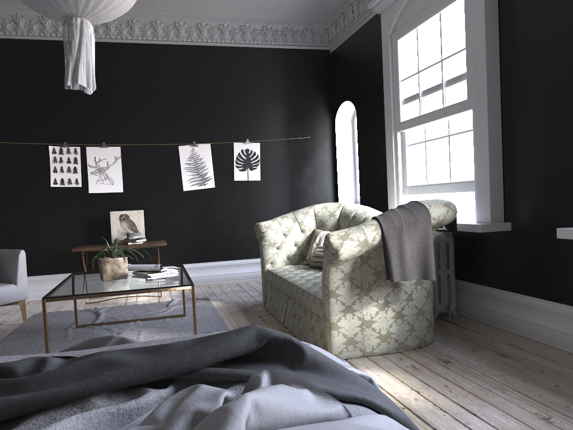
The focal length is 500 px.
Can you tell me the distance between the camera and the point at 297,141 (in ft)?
25.3

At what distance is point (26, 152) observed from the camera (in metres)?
6.71

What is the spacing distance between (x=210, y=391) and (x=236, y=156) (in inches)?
256

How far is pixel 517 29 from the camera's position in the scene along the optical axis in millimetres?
3907

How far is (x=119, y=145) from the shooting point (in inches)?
277

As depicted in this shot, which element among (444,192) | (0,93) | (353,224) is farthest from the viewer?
(0,93)

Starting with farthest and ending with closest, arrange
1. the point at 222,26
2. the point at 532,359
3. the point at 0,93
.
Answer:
the point at 222,26 → the point at 0,93 → the point at 532,359

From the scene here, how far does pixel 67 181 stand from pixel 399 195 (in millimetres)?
4486

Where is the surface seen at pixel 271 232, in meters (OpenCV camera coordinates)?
(-0.17, 0.09, 5.75)

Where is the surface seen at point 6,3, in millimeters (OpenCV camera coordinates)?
(-3617, -2863, 6407)

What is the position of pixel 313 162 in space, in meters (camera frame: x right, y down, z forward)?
(0.42, -0.99, 7.79)

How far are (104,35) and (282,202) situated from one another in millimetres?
3459

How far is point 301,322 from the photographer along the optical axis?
13.7 ft

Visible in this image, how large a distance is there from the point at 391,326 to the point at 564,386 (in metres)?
1.17

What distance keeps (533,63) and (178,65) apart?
4.99m

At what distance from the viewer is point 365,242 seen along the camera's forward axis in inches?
133

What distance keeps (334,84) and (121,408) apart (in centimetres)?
713

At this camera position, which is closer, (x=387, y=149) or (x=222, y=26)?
(x=387, y=149)

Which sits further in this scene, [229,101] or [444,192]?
[229,101]

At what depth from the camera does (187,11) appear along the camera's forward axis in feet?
22.9

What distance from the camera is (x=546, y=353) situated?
11.7 ft

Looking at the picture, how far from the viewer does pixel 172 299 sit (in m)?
6.13

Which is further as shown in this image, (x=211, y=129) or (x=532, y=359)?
(x=211, y=129)
